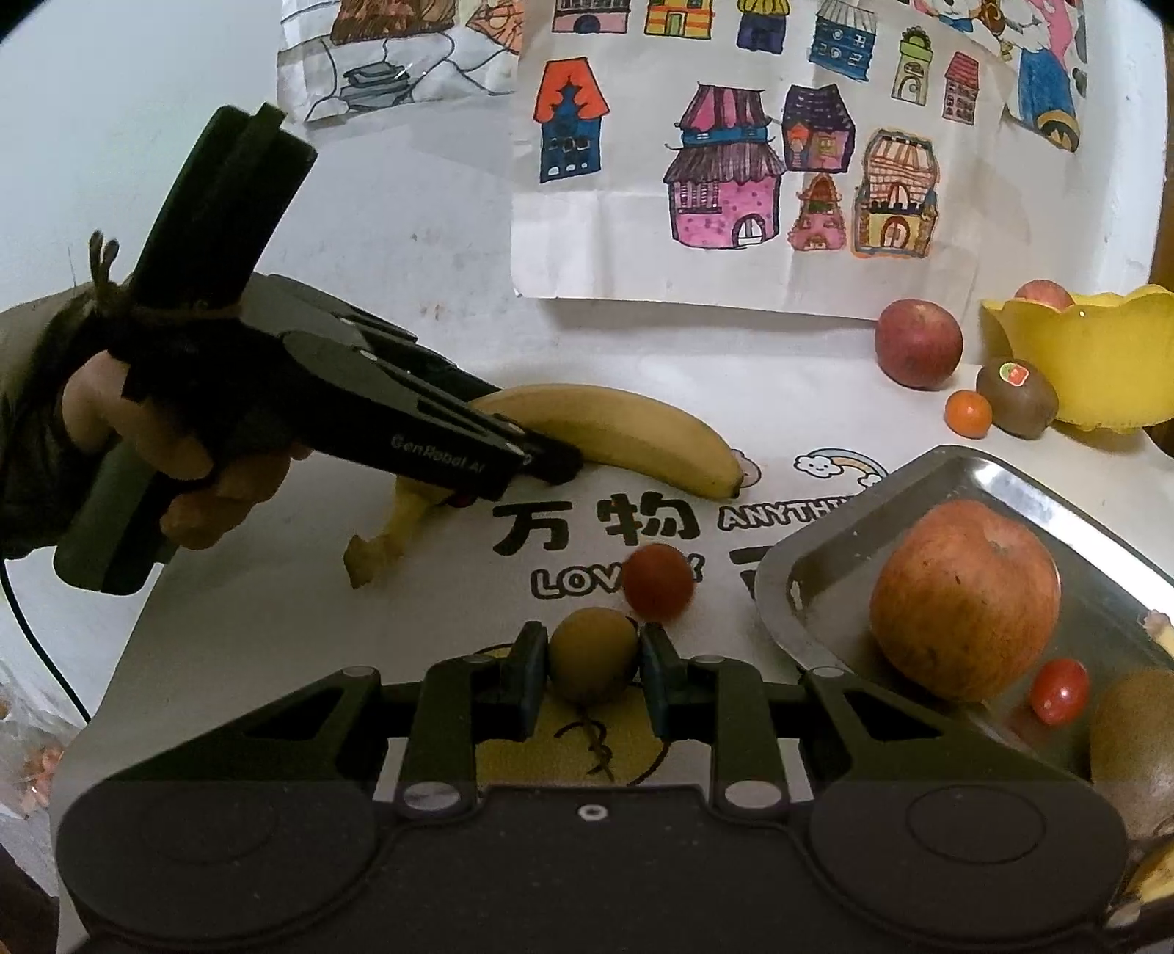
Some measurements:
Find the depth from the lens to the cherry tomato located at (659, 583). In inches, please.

7.1 in.

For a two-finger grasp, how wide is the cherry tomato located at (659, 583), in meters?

0.025 m.

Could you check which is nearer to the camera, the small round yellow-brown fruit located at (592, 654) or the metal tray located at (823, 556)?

The small round yellow-brown fruit.

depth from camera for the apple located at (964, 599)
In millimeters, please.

130 mm.

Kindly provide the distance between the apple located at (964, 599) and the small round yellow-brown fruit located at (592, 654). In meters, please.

0.107 m.

